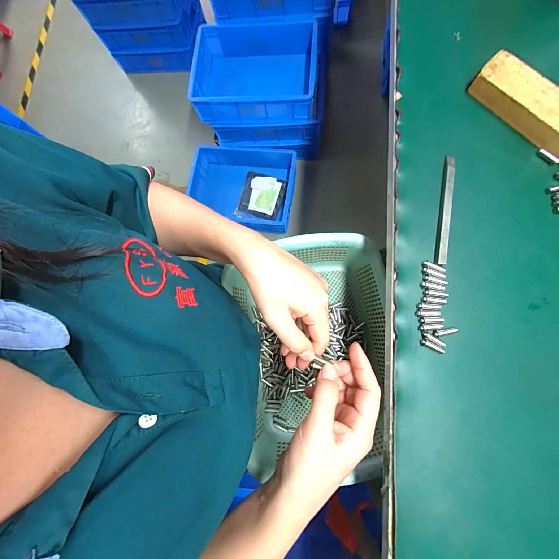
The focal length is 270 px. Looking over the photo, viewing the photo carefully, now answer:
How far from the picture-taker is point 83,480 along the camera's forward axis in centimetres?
12.6

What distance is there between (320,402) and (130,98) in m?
1.615

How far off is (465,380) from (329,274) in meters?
0.228

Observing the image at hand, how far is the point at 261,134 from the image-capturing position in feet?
3.267

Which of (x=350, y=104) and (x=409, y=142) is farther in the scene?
(x=350, y=104)

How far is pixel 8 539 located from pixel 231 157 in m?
1.168

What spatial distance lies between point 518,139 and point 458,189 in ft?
0.279

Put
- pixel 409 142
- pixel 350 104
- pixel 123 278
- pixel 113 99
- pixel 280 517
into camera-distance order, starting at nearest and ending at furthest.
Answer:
1. pixel 123 278
2. pixel 280 517
3. pixel 409 142
4. pixel 350 104
5. pixel 113 99

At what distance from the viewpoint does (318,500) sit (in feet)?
0.716

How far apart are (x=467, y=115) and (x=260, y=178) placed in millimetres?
881

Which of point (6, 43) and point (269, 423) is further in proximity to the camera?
point (6, 43)

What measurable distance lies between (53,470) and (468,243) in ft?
1.187

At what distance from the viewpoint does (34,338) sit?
123 mm

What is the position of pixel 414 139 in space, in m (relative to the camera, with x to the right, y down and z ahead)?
(0.150, -0.155, 0.298)

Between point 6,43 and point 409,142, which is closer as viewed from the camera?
point 409,142

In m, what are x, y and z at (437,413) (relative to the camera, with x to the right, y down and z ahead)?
(0.145, 0.123, 0.246)

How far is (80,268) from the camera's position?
16.9 centimetres

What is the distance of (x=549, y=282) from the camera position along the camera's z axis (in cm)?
26.2

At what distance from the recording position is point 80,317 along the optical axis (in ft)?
0.510

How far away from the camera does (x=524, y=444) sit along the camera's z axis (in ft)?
0.779

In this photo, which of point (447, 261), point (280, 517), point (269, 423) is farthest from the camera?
point (269, 423)

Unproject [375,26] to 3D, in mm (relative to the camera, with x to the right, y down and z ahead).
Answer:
(413, -1091, 1159)

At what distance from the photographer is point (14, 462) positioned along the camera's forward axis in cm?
12.4
